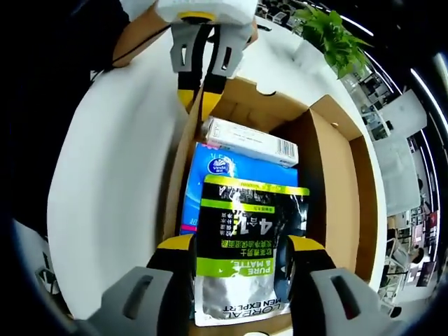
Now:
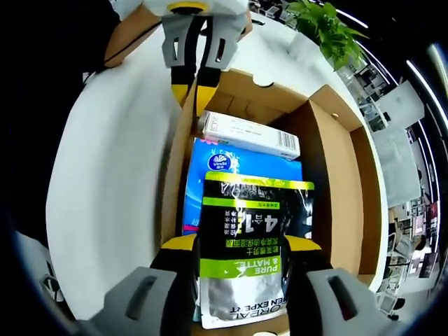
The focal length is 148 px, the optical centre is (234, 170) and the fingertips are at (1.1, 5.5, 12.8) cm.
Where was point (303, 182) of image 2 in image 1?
[298, 188]
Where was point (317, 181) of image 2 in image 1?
[313, 188]
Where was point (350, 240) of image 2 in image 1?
[345, 246]
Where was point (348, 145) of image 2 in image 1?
[347, 153]
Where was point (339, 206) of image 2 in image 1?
[334, 213]
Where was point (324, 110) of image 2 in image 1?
[324, 119]
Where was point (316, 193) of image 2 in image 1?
[311, 199]
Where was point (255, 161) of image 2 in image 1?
[254, 167]
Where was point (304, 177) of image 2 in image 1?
[299, 183]
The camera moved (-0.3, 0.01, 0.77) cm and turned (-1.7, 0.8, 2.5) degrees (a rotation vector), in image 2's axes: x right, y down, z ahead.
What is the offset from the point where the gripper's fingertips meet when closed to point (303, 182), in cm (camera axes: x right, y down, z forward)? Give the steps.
In image 1: (298, 188)
Lens distortion: small
Without the rotation = (298, 188) rotated by (1.7, -0.8, -2.5) degrees = (296, 181)
Parallax in x = 296 - 303 = -7 px, too small to triangulate
Depth by eye: about 15.0 cm
Right of the camera: about 7.6 cm
Down from the camera: about 1.3 cm
From the fingertips = (right, down, depth) - fingertips = (7.6, 1.3, 15.0) - (1.1, 5.5, 12.8) = (6.5, -4.2, 2.2) cm
Between the fingers? no
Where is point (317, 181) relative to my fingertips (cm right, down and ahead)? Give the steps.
In image 1: (313, 188)
Lens distortion: too large to triangulate
Depth by eye: about 15.3 cm
Right of the camera: about 9.7 cm
Down from the camera: about 1.2 cm
From the fingertips = (right, down, depth) - fingertips = (9.7, 1.2, 15.3) - (1.1, 5.5, 12.8) = (8.6, -4.3, 2.5) cm
Between the fingers? no
